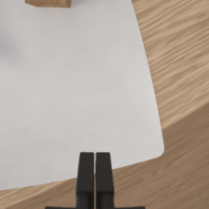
1. In this picture, how far from the camera is the point at (60, 162)?
(a) 118 mm (b) 394 mm (c) 264 mm (d) 177 mm
(c) 264 mm
2. checking depth order, the point at (156, 17) or the point at (134, 172) nearer the camera?
(a) the point at (134, 172) (b) the point at (156, 17)
(b) the point at (156, 17)
3. Estimate how far the point at (193, 32) lies from the point at (134, 172) in the physical scene.
(a) 571 mm (b) 272 mm (c) 1198 mm
(c) 1198 mm
4. Camera distance of the point at (173, 5)?
(a) 136 mm (b) 93 mm (c) 289 mm (d) 198 mm
(d) 198 mm
5. What's the spatial distance between the point at (60, 162) and the point at (173, 5)?
(a) 247 mm (b) 120 mm
(a) 247 mm
6. How far does the point at (193, 32) lie from the point of view of this shot?
(a) 103 mm (b) 209 mm
(b) 209 mm
